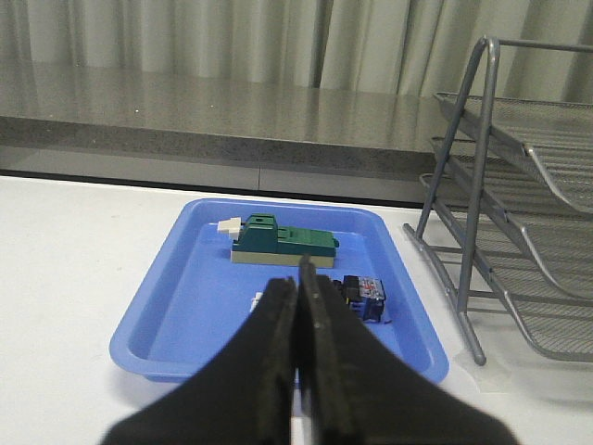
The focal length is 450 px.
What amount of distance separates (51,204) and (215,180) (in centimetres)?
23.3

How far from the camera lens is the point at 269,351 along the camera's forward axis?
8.1 centimetres

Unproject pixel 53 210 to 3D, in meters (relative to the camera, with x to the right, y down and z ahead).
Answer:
(-0.329, 0.012, 0.618)

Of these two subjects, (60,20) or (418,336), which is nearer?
(418,336)

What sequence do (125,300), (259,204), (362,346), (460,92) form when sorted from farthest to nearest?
(259,204)
(460,92)
(125,300)
(362,346)

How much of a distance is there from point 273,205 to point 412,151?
24.1 cm

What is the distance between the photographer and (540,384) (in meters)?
0.391

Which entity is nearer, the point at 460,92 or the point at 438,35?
the point at 460,92

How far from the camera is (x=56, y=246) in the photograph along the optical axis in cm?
53.5

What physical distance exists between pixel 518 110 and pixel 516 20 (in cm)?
72.9

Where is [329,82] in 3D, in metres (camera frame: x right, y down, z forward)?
(0.092, -0.344, 1.305)

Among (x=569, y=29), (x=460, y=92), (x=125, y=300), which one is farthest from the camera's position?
(x=569, y=29)

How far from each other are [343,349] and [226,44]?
1.328 meters

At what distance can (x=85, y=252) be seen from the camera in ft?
1.729

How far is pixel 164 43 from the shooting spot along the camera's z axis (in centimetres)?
127.6

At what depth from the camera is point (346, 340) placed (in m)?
0.083

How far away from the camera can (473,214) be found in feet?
1.410

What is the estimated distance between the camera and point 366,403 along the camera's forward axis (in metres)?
0.064

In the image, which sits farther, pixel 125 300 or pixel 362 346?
pixel 125 300

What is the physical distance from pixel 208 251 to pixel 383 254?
208mm

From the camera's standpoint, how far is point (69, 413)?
0.321 m

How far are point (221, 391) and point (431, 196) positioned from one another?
0.536 metres

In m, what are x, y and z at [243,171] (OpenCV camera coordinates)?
(-0.086, -0.048, 0.721)
